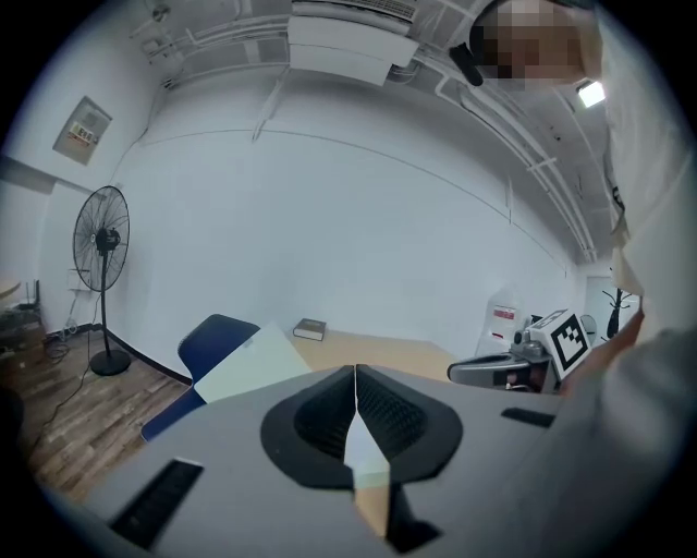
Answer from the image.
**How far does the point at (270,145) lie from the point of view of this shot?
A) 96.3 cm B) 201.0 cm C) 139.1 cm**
A)

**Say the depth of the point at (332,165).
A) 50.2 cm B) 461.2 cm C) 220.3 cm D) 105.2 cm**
D)

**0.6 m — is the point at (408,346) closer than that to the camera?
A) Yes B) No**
B)

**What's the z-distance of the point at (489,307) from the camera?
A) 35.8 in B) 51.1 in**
B)

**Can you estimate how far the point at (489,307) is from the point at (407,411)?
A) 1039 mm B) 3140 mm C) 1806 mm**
C)

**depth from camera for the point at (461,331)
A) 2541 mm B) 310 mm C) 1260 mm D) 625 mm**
C)

